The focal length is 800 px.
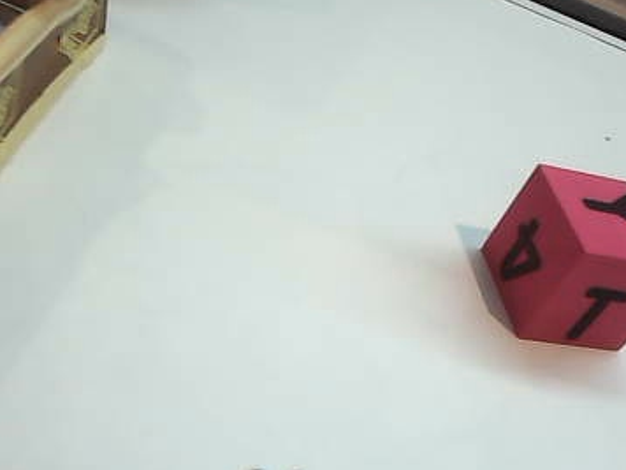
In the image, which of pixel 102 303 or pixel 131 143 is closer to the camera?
pixel 102 303

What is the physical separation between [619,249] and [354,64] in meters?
0.20

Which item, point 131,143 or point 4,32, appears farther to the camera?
point 131,143

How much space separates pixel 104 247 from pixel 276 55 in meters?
0.17

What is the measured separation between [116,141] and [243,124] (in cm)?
6.1

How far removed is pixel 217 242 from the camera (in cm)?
30.1

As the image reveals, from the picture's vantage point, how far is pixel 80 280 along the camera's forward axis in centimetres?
26.7

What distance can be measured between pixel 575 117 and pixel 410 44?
0.11 m

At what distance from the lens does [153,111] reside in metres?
0.34

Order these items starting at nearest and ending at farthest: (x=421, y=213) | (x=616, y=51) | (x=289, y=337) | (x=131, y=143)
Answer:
1. (x=289, y=337)
2. (x=131, y=143)
3. (x=421, y=213)
4. (x=616, y=51)

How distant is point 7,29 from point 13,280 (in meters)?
0.08

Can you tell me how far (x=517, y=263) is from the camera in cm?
32.2

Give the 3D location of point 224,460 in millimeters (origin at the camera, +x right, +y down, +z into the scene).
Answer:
(-26, 65, 238)

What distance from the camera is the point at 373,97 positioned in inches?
16.36

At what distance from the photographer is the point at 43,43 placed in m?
0.30

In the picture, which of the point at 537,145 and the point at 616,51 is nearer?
the point at 537,145

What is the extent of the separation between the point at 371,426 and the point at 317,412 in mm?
19

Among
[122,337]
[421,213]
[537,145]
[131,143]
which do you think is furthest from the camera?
[537,145]

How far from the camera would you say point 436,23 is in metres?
0.51

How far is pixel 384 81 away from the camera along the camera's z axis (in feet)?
1.42

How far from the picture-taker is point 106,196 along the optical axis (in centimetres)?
29.9

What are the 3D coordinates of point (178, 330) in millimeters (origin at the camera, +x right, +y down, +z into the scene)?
(-44, 31, 266)

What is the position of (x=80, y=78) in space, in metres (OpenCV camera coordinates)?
(-0.099, -0.067, 0.343)
